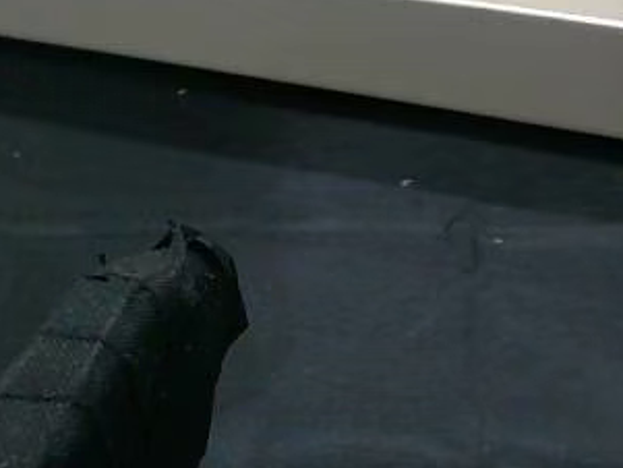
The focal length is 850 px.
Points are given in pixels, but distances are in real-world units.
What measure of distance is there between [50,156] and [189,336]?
0.171 meters

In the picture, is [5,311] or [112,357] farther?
[5,311]

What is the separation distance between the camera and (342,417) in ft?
0.540

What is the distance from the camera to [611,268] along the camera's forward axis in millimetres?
182

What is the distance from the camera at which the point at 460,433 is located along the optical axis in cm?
15.8

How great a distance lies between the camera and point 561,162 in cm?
21.0

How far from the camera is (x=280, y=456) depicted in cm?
16.1

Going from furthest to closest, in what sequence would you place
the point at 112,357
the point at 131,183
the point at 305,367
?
1. the point at 131,183
2. the point at 305,367
3. the point at 112,357

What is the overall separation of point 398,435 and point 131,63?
165 mm

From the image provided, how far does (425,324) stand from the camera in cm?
17.8

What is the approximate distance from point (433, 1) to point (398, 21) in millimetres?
13

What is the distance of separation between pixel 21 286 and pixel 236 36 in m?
0.087

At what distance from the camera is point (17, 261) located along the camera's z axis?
217 millimetres

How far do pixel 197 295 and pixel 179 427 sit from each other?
0.045 ft

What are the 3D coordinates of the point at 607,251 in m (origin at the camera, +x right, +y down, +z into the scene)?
(0.066, 0.004, 0.185)

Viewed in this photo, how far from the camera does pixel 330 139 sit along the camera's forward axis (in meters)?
0.232

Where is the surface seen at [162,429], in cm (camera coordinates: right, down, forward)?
(-1.3, 1.8, 8.3)

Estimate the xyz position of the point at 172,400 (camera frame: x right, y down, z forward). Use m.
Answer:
(-0.013, 0.016, 0.086)

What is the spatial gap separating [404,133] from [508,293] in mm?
65

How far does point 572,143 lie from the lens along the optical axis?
21.5cm

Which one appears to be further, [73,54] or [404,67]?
[73,54]

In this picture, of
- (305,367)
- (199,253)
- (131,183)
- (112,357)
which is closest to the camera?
(112,357)

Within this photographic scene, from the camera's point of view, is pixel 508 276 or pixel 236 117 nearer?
pixel 508 276
